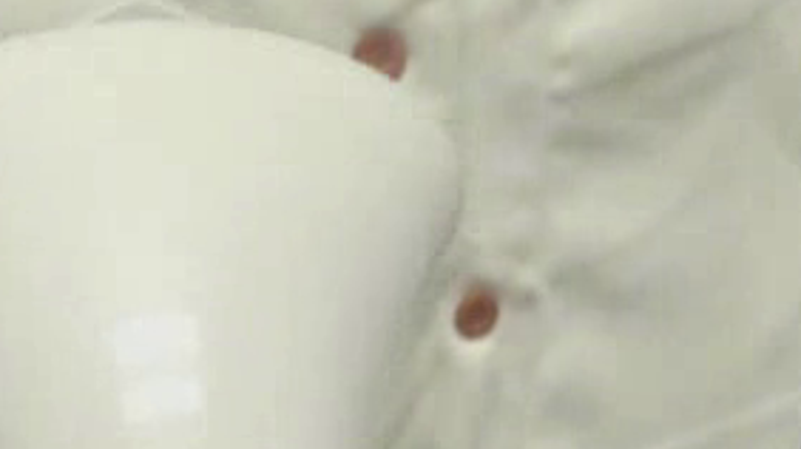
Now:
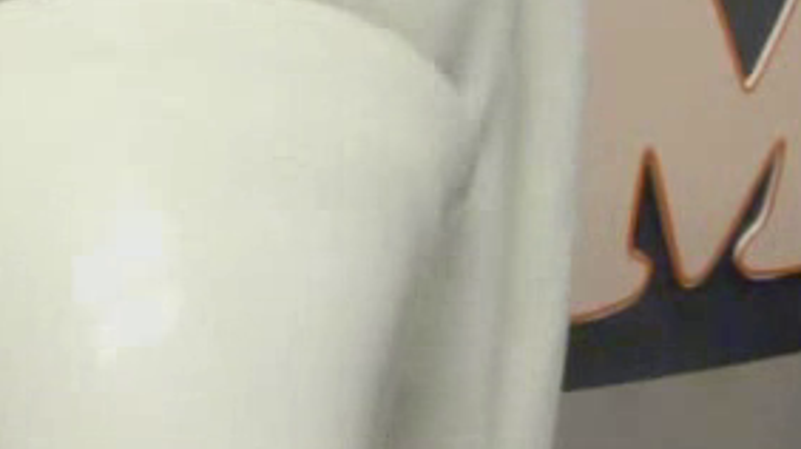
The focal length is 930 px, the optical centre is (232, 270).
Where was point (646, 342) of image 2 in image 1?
out of view
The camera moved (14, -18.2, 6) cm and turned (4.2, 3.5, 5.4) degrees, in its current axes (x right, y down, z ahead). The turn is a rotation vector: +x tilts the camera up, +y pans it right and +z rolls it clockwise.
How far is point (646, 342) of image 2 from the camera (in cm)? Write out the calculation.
Same point in image 1: out of view, so can't triangulate
Depth: about 66.2 cm
